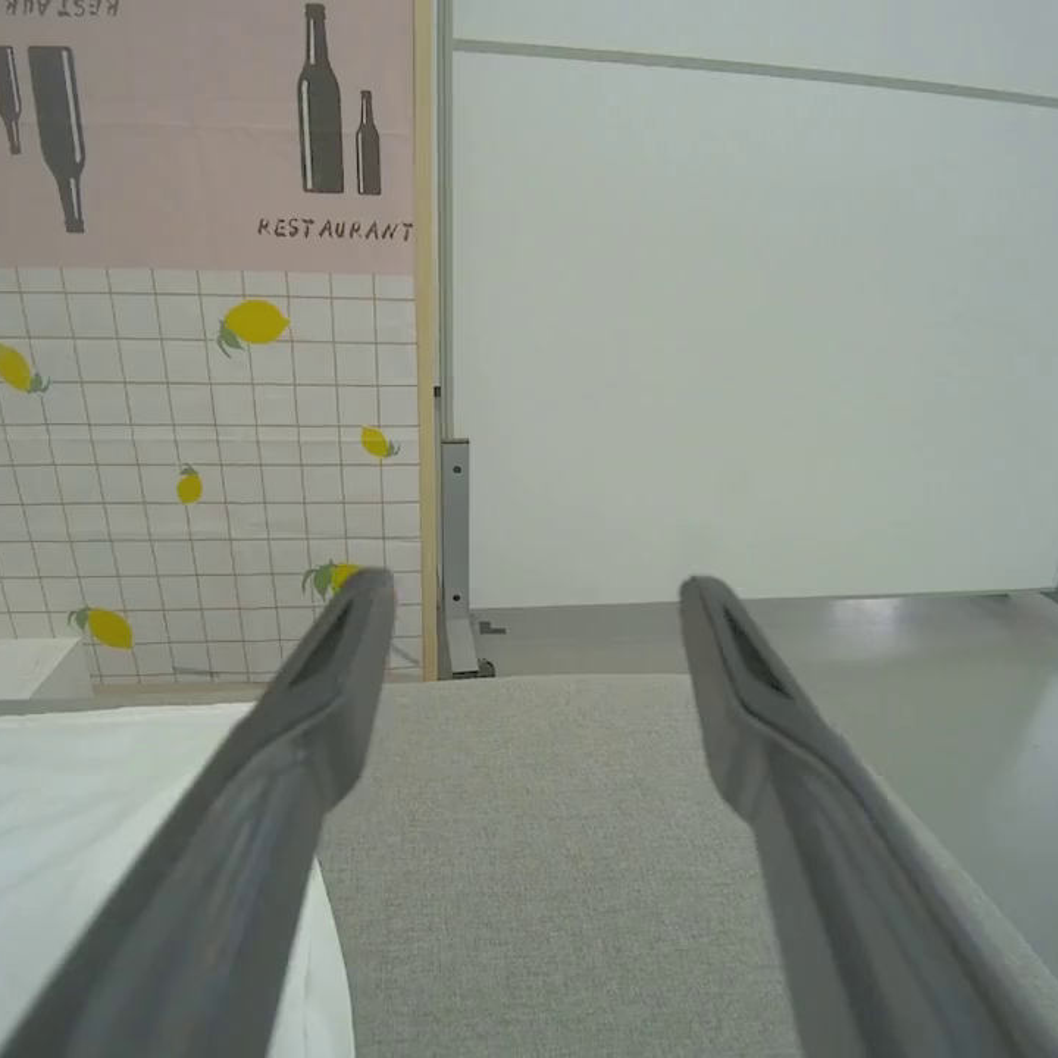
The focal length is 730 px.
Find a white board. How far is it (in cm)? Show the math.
Position in the image: (808, 281)
Edges: (792, 596), (826, 83)
Span in pixels = sqrt((826 - 792)**2 + (596 - 83)**2) = 514 px
Actual span ~ 79.3 cm
Depth = focal length * actual span / span in pixels = 730 * 79.3 / 514 = 112.6 cm
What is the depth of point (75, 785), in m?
0.386
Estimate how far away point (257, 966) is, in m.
0.062
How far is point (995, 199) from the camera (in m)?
1.069
